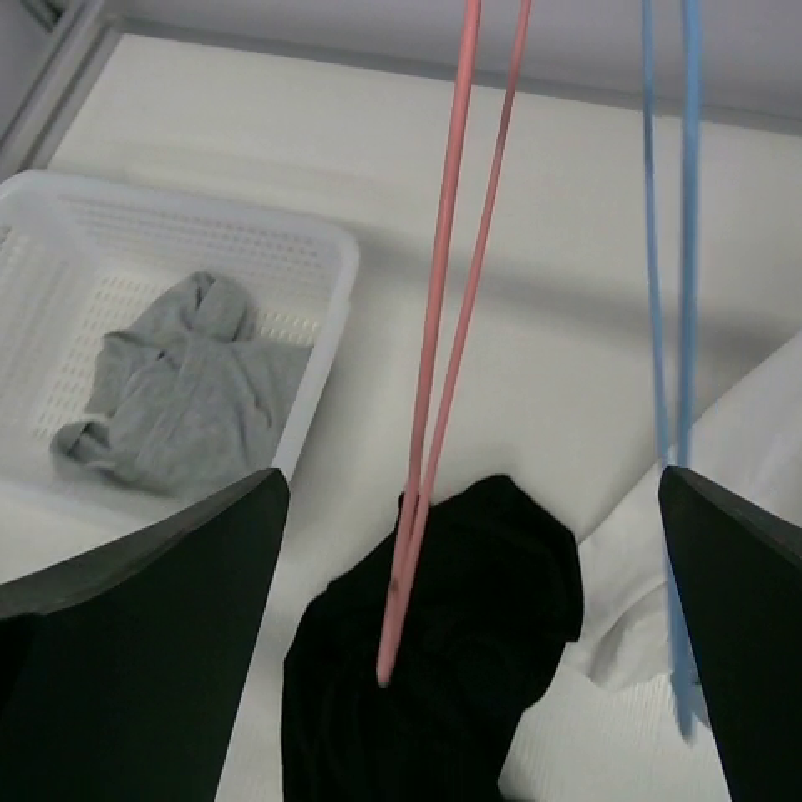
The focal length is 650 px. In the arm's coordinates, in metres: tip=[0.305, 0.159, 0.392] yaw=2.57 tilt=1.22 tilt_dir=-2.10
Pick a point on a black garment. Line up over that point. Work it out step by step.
Black garment: at (495, 610)
Where the gripper would land: (533, 590)
Error right in the image: about -0.027 m
Error up in the image: about -0.014 m
Image right, in the arm's axes = (cos(yaw), sin(yaw)) = (cos(2.57), sin(2.57)) = (-0.841, 0.541)
Image up, in the arm's axes = (-sin(yaw), cos(yaw)) = (-0.541, -0.841)
Move = error right * image right + error up * image up = -0.027 * (-0.841, 0.541) + (-0.014) * (-0.541, -0.841) = (0.030, -0.003) m
Target = tip + move = (0.305, 0.159) + (0.030, -0.003) = (0.335, 0.156) m
Distance to move = sqrt(0.030^2 + (-0.003)^2) = 0.030 m
Lined up to begin with (within 0.02 m)? 0.030 >= 0.02, so no
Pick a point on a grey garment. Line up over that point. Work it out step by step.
Grey garment: at (194, 396)
Where the gripper would land: (533, 590)
Error right in the image: about -0.260 m
Error up in the image: about 0.148 m
Image right, in the arm's axes = (cos(yaw), sin(yaw)) = (cos(2.57), sin(2.57)) = (-0.841, 0.541)
Image up, in the arm's axes = (-sin(yaw), cos(yaw)) = (-0.541, -0.841)
Move = error right * image right + error up * image up = -0.260 * (-0.841, 0.541) + 0.148 * (-0.541, -0.841) = (0.139, -0.265) m
Target = tip + move = (0.305, 0.159) + (0.139, -0.265) = (0.444, -0.106) m
Distance to move = sqrt(0.139^2 + (-0.265)^2) = 0.299 m
Lined up to begin with (within 0.02 m)? 0.299 >= 0.02, so no
